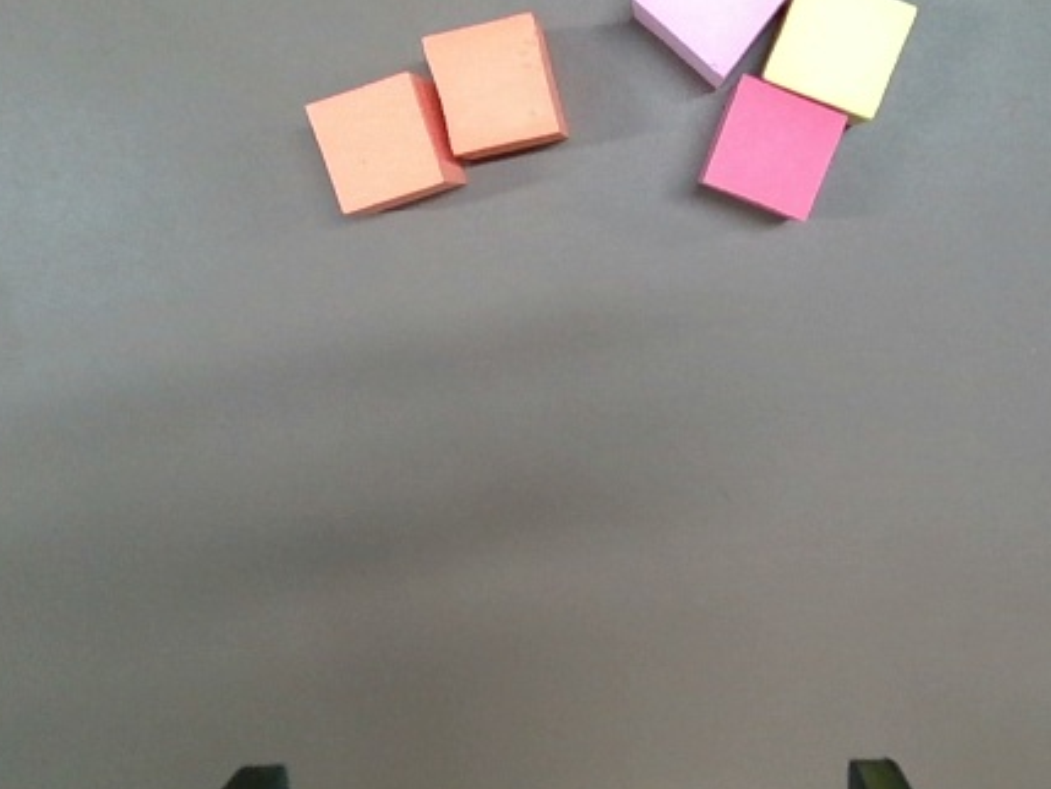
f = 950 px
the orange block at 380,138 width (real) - 6.6 cm
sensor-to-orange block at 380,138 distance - 50.7 cm
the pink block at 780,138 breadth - 6.0 cm
